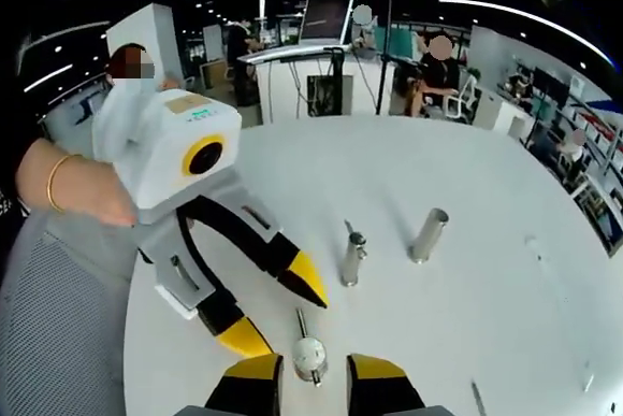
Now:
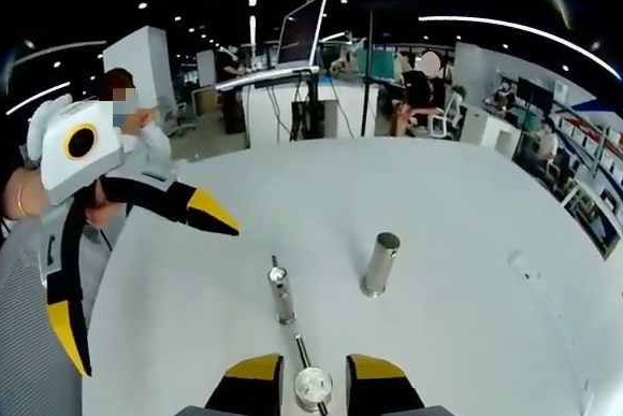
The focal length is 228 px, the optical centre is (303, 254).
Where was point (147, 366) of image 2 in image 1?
[204, 336]
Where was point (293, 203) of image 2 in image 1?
[337, 176]
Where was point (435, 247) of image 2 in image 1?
[464, 225]
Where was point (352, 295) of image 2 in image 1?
[401, 261]
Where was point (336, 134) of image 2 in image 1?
[351, 110]
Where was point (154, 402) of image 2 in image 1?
[214, 373]
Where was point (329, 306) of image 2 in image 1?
[382, 271]
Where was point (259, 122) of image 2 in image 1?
[278, 96]
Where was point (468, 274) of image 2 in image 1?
[492, 251]
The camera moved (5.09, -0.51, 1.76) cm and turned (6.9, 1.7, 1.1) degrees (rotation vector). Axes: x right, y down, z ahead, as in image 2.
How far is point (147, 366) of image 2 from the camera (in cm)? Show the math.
In image 1: (204, 336)
Lens distortion: too large to triangulate
Estimated depth ≈ 15.7 cm
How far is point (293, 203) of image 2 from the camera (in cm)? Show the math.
In image 1: (337, 176)
Lens distortion: small
With the camera's turn undone = (337, 176) rotated by (-6.9, -1.7, -1.1) degrees = (328, 205)
Parallax in x = 328 − 293 = 35 px
Pixels from centre = 328 − 303 = 25 px
Depth = (focal length × move right − pixels from centre × move ahead) ÷ parallax = (228 × 5.09 − 25 × 1.76) ÷ 35 = (1160.52 − 44) ÷ 35 = 1116.52 ÷ 35 = 31.9 cm
